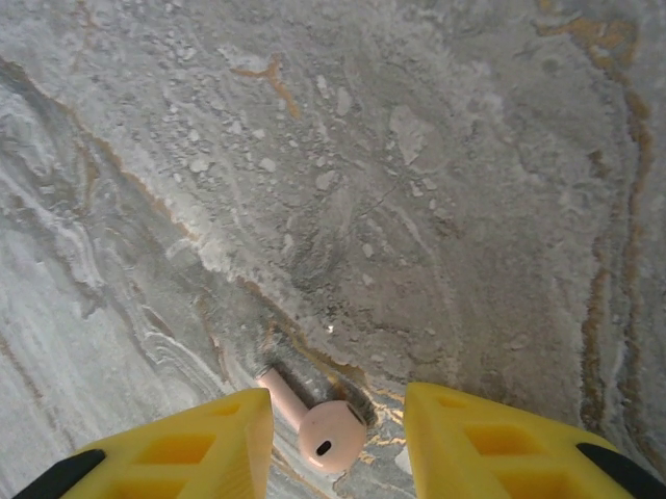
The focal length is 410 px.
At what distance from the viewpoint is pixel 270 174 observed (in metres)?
0.098

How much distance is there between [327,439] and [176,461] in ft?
0.122

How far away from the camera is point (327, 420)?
0.099 metres

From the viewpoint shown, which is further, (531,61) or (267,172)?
(267,172)

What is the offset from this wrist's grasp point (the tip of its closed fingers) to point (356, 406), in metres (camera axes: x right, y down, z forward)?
(0.004, 0.004, 0.008)

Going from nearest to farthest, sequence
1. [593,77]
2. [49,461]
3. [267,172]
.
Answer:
[593,77]
[267,172]
[49,461]

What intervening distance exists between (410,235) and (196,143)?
0.062 metres

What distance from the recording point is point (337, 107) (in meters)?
0.086

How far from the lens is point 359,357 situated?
3.84 inches

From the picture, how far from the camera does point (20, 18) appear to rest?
12.9 centimetres

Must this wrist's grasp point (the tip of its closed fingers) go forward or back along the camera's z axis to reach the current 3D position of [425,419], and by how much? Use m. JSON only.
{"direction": "back", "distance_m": 0.018}

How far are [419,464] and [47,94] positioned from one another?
0.154 m

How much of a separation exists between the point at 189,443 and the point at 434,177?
0.067 m

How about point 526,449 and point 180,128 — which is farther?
point 180,128

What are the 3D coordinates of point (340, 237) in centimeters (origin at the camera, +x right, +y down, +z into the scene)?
(0.1, -0.3, 9.3)

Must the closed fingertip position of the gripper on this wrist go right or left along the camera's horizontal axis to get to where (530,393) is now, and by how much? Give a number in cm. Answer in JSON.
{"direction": "right", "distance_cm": 3.8}

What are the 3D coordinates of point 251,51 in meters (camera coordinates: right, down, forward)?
(-0.019, -0.046, 0.093)

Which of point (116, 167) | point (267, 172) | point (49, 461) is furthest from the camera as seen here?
point (49, 461)

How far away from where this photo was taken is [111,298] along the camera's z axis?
140mm

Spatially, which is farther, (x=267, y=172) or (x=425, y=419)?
(x=267, y=172)

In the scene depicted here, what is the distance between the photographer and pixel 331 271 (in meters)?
0.096

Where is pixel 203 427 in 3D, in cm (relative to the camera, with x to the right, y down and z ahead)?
(-2.3, 3.2, 7.2)

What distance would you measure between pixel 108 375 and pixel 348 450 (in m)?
0.105

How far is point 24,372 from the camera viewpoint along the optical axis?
0.187 metres

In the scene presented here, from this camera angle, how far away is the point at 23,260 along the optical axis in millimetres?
163

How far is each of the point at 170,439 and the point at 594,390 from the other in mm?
78

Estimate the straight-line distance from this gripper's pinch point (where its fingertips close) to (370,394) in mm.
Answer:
9
